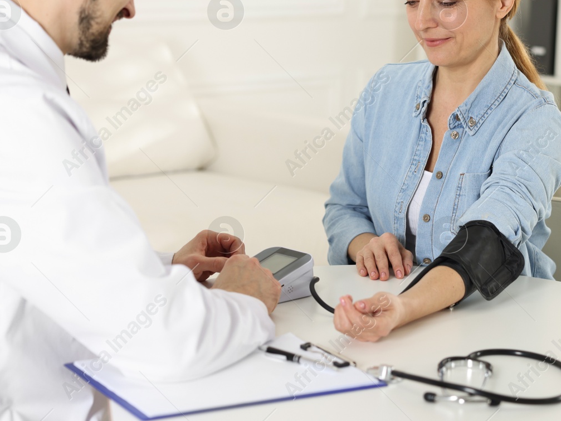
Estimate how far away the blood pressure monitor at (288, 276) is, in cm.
137.7
